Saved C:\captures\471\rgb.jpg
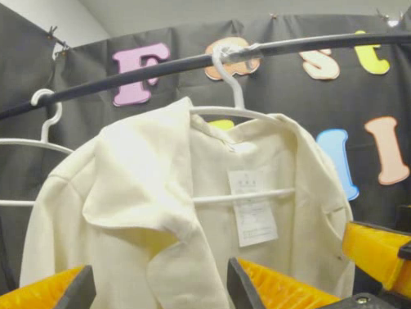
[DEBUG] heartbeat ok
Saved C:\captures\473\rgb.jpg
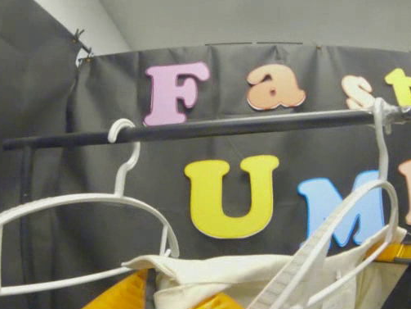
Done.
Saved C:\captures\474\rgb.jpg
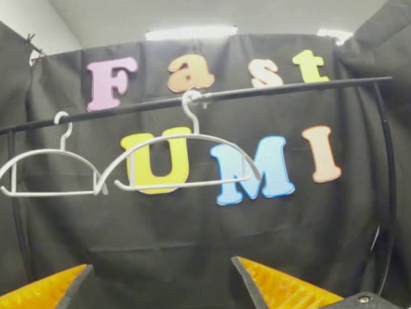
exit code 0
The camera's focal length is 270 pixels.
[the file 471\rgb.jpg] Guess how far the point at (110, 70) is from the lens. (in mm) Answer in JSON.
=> {"value_mm": 1160}
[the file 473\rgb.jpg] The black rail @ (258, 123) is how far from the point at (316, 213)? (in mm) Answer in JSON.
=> {"value_mm": 679}
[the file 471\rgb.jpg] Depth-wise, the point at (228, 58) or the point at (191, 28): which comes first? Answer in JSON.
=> {"value": "point at (228, 58)"}
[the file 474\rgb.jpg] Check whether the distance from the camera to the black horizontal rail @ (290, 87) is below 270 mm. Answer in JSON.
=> {"value": false}
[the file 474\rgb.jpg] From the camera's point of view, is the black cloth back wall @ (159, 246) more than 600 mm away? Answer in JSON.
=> {"value": true}
